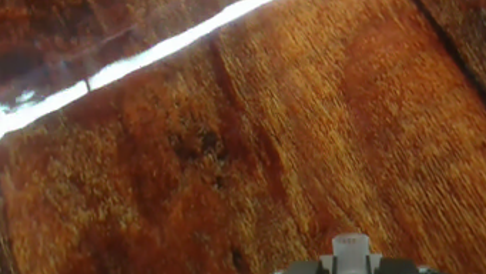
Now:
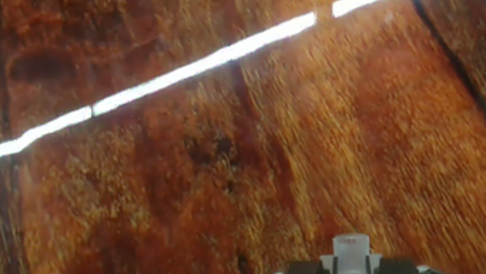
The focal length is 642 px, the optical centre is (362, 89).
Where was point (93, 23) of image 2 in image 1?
[61, 17]
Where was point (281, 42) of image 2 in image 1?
[261, 25]
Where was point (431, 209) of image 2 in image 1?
[425, 192]
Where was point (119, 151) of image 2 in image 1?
[101, 152]
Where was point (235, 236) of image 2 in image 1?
[228, 232]
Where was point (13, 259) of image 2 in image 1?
[4, 268]
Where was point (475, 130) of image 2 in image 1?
[467, 108]
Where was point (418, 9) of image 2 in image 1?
out of view
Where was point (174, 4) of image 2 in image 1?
out of view
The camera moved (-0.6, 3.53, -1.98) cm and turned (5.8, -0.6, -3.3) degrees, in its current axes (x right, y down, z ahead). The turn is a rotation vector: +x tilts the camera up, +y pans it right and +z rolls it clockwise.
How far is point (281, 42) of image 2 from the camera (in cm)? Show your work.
Same point in image 1: (261, 25)
Lens distortion: small
With the camera's turn undone = (261, 25) rotated by (-5.8, 0.6, 3.3) degrees = (270, 85)
Disparity in y = 85 − 42 = 43 px
Pixels from centre = 85 − 89 = -4 px
Depth = (focal length × move down − pixels from centre × move ahead) ÷ disparity = (642 × 3.53 − (-4) × (-1.98)) ÷ 43 = (2266.26 − 7.92) ÷ 43 = 2258.34 ÷ 43 = 52.5 cm
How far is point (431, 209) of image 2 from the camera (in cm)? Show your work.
Same point in image 1: (425, 192)
Lens distortion: small
With the camera's turn undone = (425, 192) rotated by (-5.8, 0.6, 3.3) degrees = (425, 264)
Disparity in y = 264 − 209 = 55 px
Pixels from centre = 264 − 89 = 175 px
Depth = (focal length × move down − pixels from centre × move ahead) ÷ disparity = (642 × 3.53 − 175 × (-1.98)) ÷ 55 = (2266.26 − (-346.5)) ÷ 55 = 2612.76 ÷ 55 = 47.5 cm
